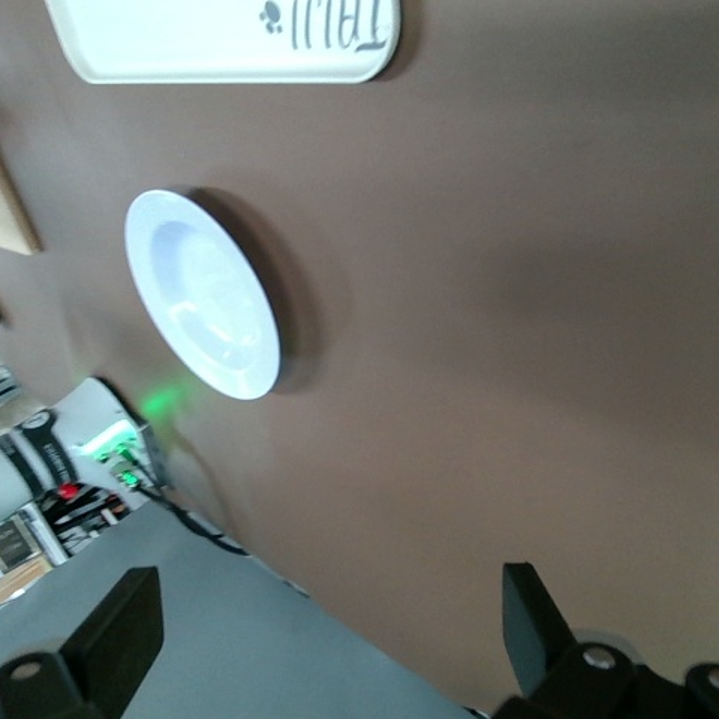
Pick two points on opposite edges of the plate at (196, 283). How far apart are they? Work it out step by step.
Actual size ≈ 21.6 cm
Edges: (140, 195), (264, 394)
Size in pixels = √((264 - 140)² + (394 - 195)²) = 234 px
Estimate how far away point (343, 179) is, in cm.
40.8
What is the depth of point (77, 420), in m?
0.919
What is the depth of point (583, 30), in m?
0.267
